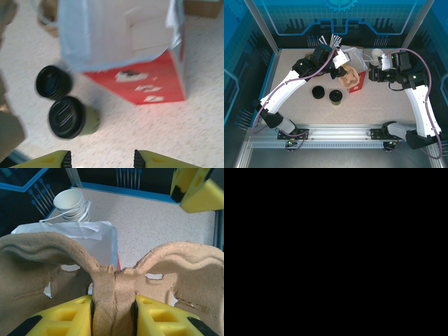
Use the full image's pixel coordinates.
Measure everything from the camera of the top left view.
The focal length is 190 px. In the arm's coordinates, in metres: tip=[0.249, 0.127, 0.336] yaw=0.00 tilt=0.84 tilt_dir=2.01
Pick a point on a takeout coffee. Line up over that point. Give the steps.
Takeout coffee: at (73, 117)
Spot straight below the gripper: (171, 147)
Offset right in the picture ≈ -0.157 m
Offset up in the picture ≈ 0.056 m
Picture right, in the arm's axes = (cos(yaw), sin(yaw)) = (cos(0.00), sin(0.00)) = (1.000, 0.000)
Picture up, in the arm's axes = (-sin(yaw), cos(yaw)) = (0.000, 1.000)
Move = offset right × picture right + offset up × picture up = -0.157 × (1.000, 0.000) + 0.056 × (0.000, 1.000) = (-0.157, 0.056) m
Goal = tip + move = (0.249, 0.127) + (-0.157, 0.056) = (0.092, 0.183) m
Distance to move = √((-0.157)² + 0.056²) = 0.167 m
Lined up to begin with (within 0.02 m)? 0.167 ≥ 0.02, so no
